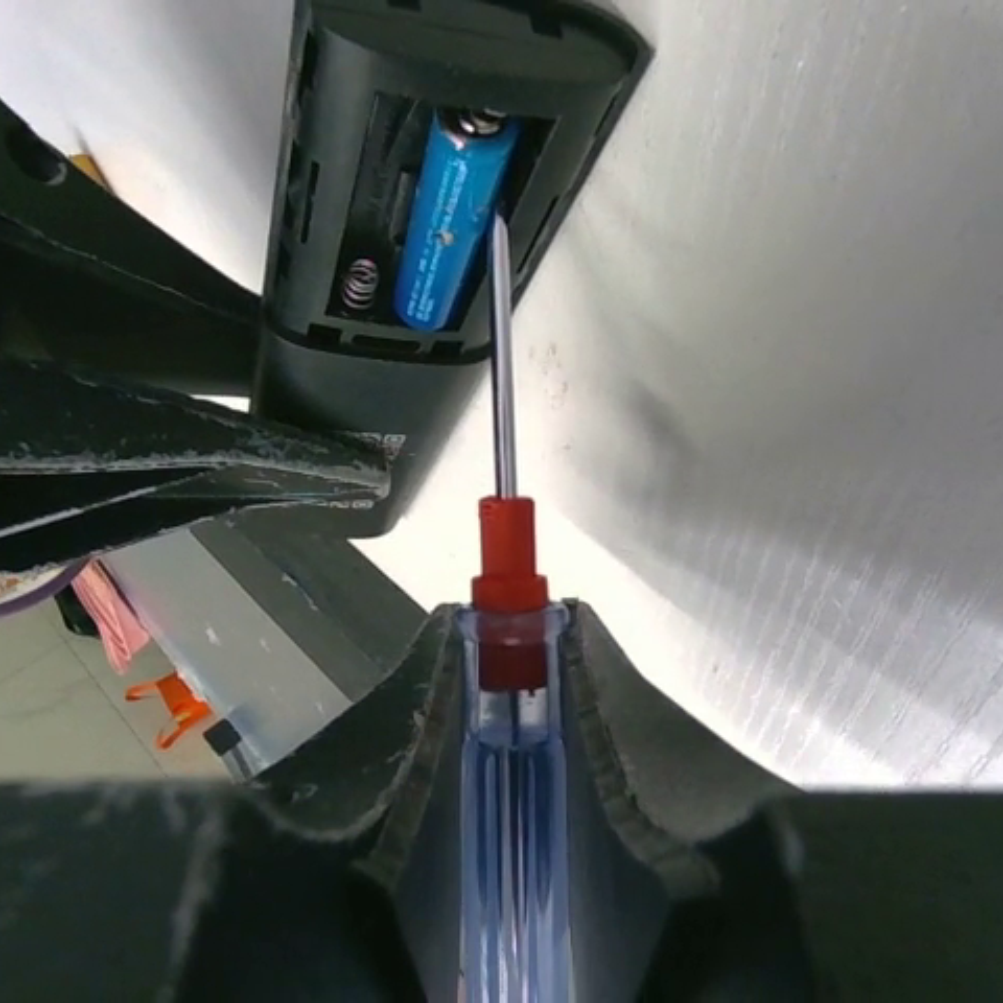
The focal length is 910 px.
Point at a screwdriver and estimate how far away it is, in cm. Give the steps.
Position in the image: (508, 621)
Endpoints: (460, 609), (565, 608)
Span in the image = sqrt((565 - 460)^2 + (609 - 608)^2) = 105 px
Actual span ≈ 1.5 cm
Depth = focal length * actual span / span in the image = 910 * 1.5 / 105 = 13.0 cm
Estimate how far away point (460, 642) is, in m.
0.12
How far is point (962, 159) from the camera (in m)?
0.09
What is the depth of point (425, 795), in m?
0.07
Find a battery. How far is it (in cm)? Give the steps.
Position in the image: (471, 136)
Endpoints: (412, 207), (486, 230)
Span in the image = sqrt((486 - 412)^2 + (230 - 207)^2) = 77 px
Actual span ≈ 1.0 cm
Depth = focal length * actual span / span in the image = 910 * 1.0 / 77 = 11.8 cm
